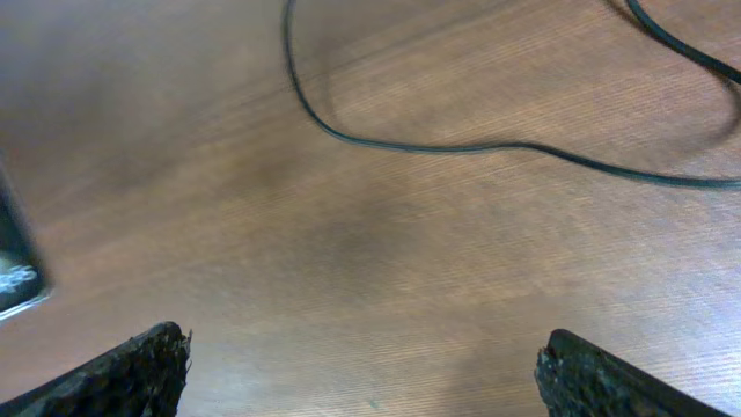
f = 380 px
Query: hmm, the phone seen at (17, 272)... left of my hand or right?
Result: left
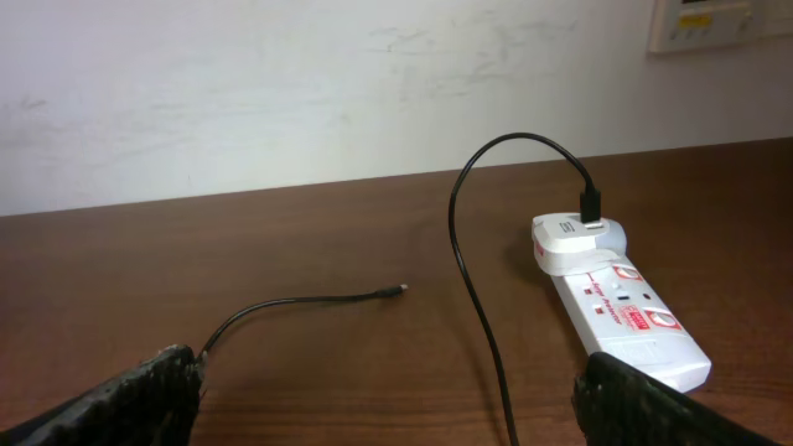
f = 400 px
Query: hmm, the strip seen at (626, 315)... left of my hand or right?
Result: right
